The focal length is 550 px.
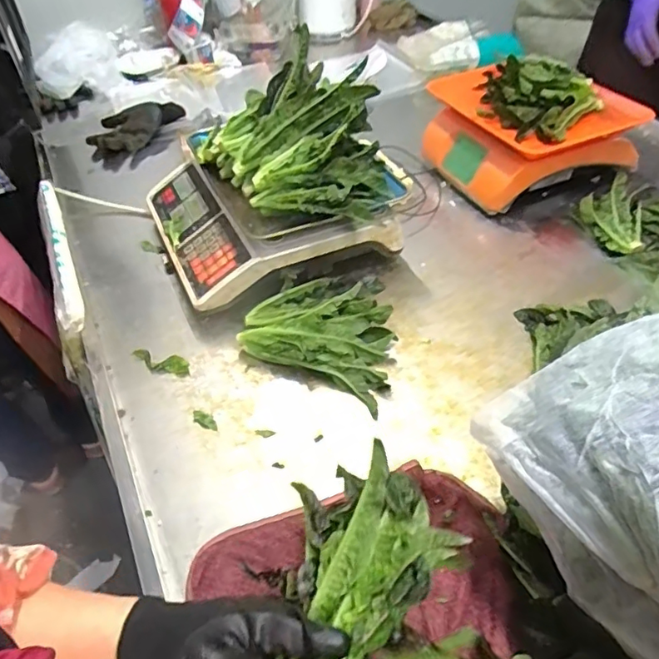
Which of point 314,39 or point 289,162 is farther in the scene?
point 314,39

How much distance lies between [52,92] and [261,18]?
20.72 inches

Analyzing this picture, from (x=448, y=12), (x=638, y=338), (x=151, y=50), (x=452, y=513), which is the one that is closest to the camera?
(x=638, y=338)

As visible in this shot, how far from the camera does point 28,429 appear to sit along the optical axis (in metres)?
1.34

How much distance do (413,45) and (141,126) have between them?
2.299 ft

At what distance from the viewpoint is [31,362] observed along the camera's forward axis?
1033 mm

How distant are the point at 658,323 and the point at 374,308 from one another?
327 mm

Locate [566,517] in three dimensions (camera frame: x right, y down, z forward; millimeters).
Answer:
(163, 131, 382)

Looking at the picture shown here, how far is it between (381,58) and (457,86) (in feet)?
1.16

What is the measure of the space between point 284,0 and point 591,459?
54.62 inches

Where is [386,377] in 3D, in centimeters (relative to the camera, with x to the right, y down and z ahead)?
(6.6, 5.8, 64.9)

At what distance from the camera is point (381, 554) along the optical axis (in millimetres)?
358

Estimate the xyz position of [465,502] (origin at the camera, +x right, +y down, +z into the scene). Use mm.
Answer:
(134, 173, 543)

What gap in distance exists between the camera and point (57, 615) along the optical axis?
0.33m

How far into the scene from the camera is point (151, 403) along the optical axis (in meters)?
0.65

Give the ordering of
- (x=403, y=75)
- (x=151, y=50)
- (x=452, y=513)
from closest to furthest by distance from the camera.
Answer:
1. (x=452, y=513)
2. (x=403, y=75)
3. (x=151, y=50)

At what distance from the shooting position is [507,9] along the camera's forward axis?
69.20 inches

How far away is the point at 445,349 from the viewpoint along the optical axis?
703 mm

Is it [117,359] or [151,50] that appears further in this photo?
[151,50]

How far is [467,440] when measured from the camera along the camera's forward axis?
1.994ft

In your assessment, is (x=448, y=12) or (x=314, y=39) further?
(x=448, y=12)

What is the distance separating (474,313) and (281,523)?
38.7 cm

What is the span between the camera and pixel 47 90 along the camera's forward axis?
123.9cm
